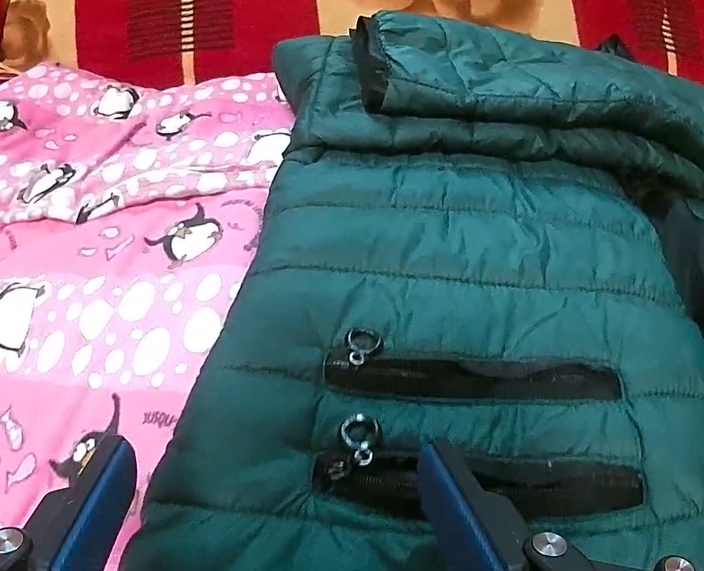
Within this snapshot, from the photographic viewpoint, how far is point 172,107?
0.395m

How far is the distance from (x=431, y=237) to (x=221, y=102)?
26.0 centimetres

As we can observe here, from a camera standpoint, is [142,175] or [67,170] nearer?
[142,175]

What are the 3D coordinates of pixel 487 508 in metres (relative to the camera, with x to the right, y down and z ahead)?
(0.028, 0.042, 0.085)

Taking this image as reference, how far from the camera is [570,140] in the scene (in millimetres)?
264

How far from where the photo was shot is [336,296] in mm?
191

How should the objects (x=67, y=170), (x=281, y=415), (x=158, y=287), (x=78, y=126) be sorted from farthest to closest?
1. (x=78, y=126)
2. (x=67, y=170)
3. (x=158, y=287)
4. (x=281, y=415)

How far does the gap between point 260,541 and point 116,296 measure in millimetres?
158

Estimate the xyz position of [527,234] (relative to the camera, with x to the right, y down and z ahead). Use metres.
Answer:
(0.084, -0.025, 0.220)

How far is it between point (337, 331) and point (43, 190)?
27.3 centimetres

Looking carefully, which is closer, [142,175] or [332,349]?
[332,349]

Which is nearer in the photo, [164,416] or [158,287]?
[164,416]

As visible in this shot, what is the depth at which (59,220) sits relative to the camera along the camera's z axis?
30.1cm

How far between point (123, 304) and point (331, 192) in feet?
0.388

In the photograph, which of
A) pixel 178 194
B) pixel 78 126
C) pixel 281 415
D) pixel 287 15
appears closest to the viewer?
pixel 281 415

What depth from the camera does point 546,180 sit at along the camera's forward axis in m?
0.260

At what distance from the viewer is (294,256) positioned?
0.208 meters

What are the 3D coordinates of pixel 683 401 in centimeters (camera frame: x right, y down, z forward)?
(13.1, 4.0, 15.4)

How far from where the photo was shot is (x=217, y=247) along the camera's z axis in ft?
0.795

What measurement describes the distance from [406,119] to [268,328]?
0.512ft

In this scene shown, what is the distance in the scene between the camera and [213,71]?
44.8cm

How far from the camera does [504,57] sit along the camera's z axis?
1.004 ft

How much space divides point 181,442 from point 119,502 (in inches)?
2.24
